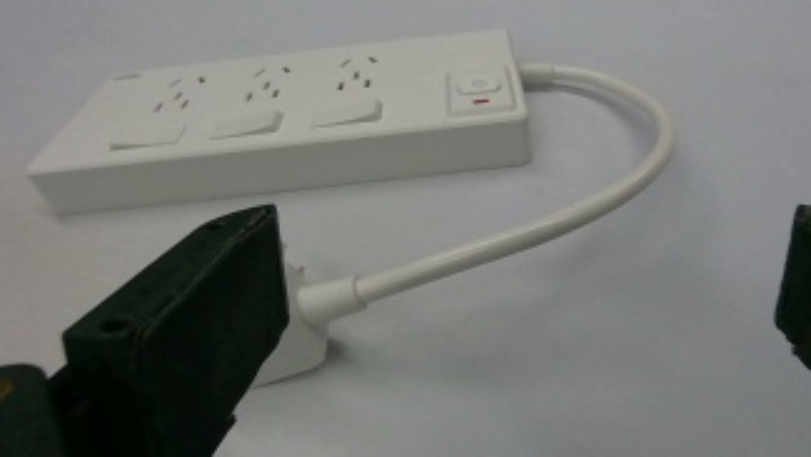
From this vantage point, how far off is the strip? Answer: 23.8 cm
